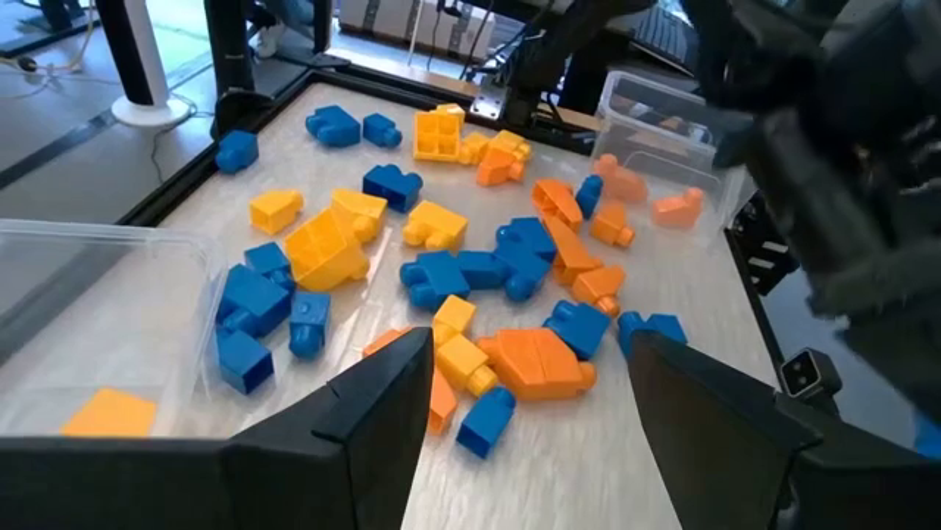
Width-wise, the blue one-stud block at pixel (485, 421) comes in at 1.2 inches.
Of the blue one-stud block at pixel (485, 421) and the yellow block at pixel (275, 206), the lower depth value goes to the blue one-stud block.
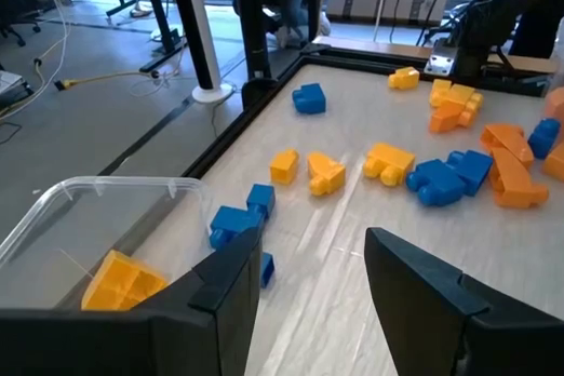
Width-wise, the small blue block at pixel (307, 96) comes in at 2.4 inches.
Of the yellow block at pixel (326, 170) and the small blue block at pixel (307, 96), the lower depth value goes to the yellow block.
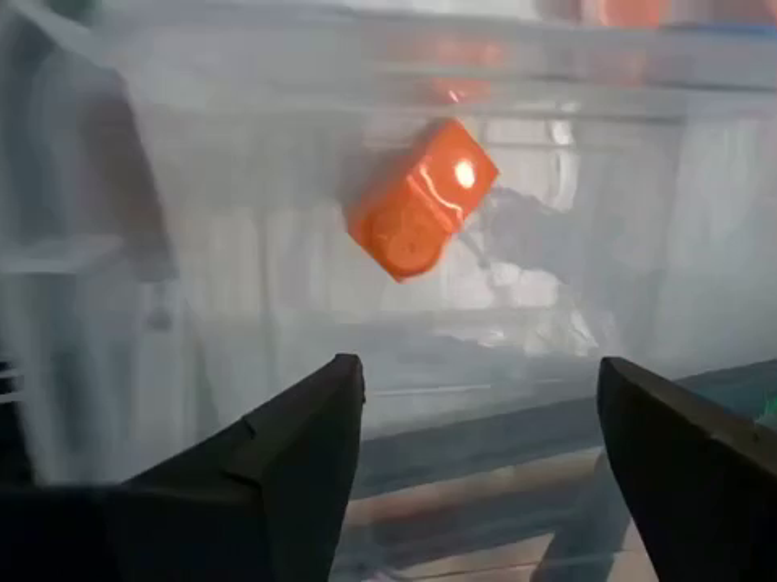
Width-wise, the orange block at pixel (408, 217) comes in at 1.2 inches.
